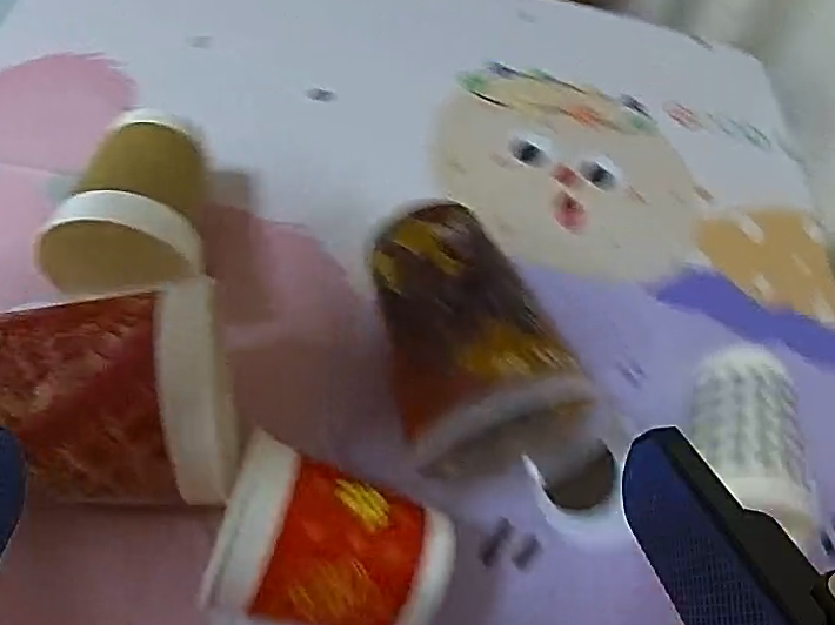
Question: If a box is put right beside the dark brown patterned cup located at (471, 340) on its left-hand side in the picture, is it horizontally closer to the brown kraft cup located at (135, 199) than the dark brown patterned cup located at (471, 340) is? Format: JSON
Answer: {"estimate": "yes"}

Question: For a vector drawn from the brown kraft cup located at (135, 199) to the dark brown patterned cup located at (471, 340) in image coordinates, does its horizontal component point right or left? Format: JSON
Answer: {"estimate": "right"}

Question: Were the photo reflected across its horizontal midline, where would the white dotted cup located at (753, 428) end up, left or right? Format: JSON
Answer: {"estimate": "right"}

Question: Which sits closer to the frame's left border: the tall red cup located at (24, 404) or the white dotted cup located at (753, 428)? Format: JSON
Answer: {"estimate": "the tall red cup"}

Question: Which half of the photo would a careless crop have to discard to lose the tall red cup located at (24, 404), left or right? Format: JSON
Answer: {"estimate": "left"}

